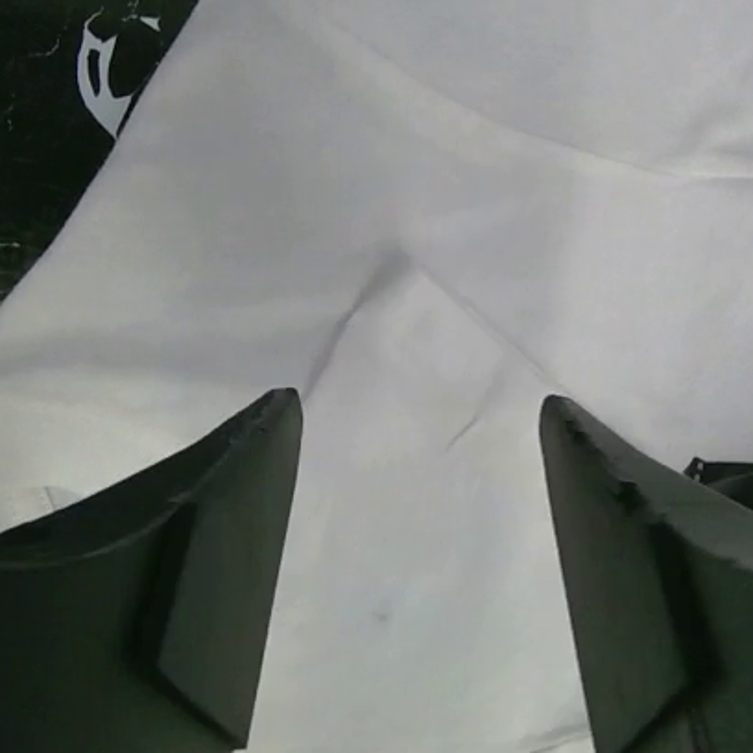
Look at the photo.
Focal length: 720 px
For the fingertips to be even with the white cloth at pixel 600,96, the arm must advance 120 mm.
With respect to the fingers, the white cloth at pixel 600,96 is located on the right.
